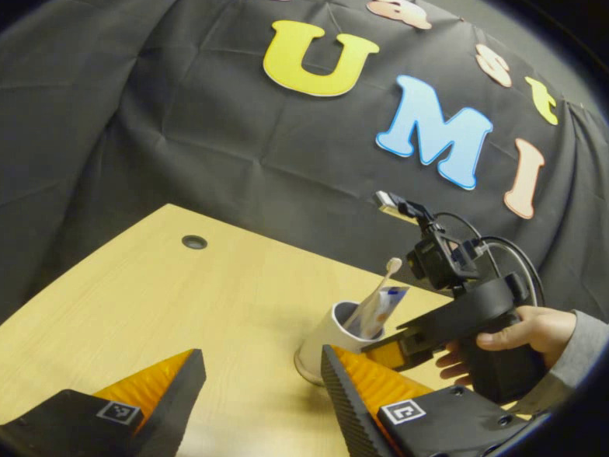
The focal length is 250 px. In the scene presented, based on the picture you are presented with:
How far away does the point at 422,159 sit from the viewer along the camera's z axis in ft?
2.43

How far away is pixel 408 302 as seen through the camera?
2.123 ft

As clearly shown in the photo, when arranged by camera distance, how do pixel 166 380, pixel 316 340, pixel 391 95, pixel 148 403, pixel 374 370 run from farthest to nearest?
pixel 391 95
pixel 316 340
pixel 374 370
pixel 166 380
pixel 148 403

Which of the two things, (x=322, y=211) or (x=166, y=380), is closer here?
(x=166, y=380)

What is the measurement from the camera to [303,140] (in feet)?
2.36

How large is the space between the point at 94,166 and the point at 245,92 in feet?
2.14

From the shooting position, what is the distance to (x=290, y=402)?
0.25 meters

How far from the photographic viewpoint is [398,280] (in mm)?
882

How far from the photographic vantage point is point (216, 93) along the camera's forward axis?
0.65 m

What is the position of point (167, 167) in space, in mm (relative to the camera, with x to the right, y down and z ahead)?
(-459, -246, 734)

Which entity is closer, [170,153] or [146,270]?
[146,270]

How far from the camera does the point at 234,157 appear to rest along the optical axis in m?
0.73

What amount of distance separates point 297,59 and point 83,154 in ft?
2.64

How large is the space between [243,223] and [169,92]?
1.940ft

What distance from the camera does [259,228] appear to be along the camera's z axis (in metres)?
0.82

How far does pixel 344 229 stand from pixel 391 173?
26.1cm

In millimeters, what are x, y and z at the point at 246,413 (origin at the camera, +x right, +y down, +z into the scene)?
(-58, 250, 213)
